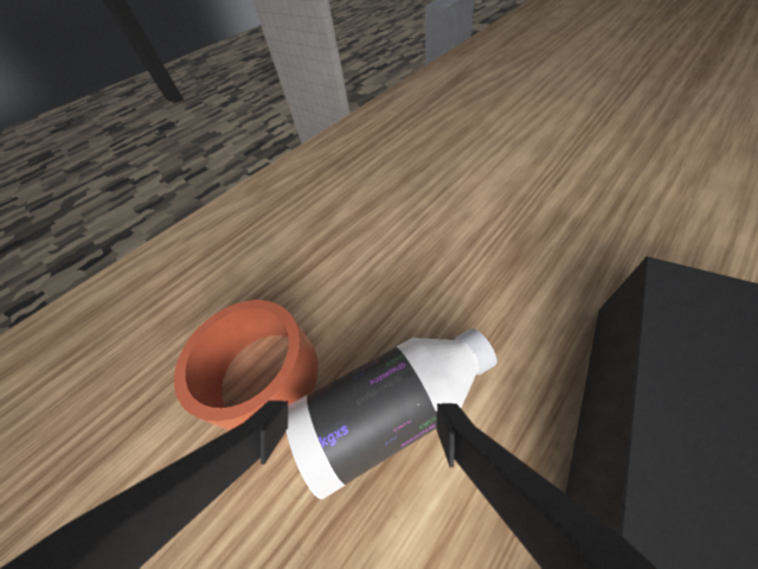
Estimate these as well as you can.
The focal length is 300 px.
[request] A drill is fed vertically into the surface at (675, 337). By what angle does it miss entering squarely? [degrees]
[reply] 0
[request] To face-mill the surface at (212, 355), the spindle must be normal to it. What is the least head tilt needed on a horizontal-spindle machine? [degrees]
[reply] 0
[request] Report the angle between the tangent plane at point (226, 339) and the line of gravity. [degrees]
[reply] 0
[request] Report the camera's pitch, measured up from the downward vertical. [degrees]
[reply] 37
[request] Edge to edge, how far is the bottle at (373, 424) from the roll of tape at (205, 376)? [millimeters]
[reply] 7
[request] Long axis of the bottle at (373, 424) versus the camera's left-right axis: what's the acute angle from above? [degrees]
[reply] 27
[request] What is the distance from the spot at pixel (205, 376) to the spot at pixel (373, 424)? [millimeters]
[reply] 149
